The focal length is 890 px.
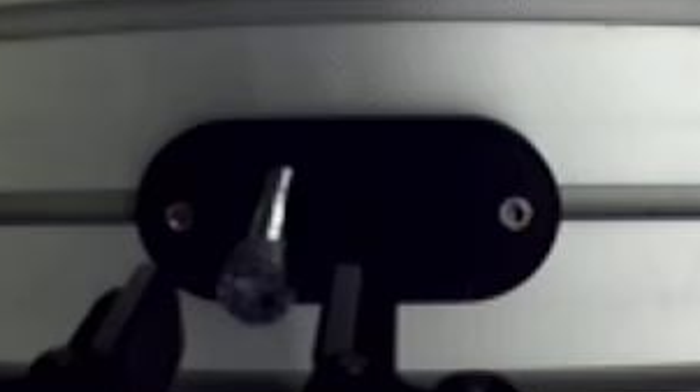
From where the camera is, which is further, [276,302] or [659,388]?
[659,388]

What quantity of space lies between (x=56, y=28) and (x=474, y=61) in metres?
0.109

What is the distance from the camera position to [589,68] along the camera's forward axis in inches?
8.36

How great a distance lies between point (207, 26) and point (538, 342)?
0.118 metres

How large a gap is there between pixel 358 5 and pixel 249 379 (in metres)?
0.105

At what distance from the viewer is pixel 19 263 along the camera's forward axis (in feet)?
0.769

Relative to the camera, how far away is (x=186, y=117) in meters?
0.222

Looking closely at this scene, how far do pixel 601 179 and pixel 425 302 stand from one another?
54mm

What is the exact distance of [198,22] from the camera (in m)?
0.221

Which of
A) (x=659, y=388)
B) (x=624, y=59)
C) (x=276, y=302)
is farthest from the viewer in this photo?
(x=659, y=388)

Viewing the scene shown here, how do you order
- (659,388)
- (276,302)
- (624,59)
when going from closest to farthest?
1. (276,302)
2. (624,59)
3. (659,388)

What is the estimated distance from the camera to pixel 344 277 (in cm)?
17.1

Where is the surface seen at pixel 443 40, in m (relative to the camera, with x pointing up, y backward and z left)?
(0.038, -0.214, -0.023)

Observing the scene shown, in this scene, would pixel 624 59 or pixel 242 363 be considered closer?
pixel 624 59

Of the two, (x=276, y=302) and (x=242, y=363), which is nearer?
(x=276, y=302)

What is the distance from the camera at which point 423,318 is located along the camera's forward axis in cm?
22.9

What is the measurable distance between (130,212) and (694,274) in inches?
5.93

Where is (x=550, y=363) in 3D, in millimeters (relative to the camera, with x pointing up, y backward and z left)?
(-44, -229, -53)

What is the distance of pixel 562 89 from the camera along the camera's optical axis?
21.4 centimetres

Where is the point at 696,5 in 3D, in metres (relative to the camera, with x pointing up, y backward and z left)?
(0.049, -0.211, -0.088)

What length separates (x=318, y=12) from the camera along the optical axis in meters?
0.220

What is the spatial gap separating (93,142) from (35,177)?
20 millimetres

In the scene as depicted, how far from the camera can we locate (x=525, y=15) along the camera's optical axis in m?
0.216
